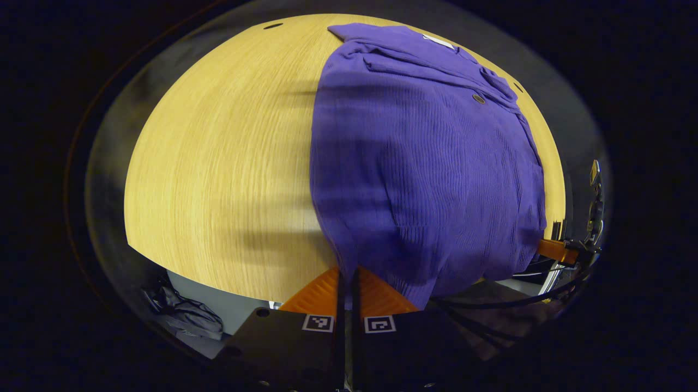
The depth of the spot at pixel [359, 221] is 15.3 cm.
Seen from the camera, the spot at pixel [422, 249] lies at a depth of 14.4 cm.
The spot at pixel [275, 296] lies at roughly 14.9 cm from the camera.
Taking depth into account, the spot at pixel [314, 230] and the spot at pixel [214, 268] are 13.9 cm apart.
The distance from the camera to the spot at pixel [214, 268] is 14.3 cm.
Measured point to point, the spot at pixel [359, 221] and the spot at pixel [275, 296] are 13.2 cm apart.
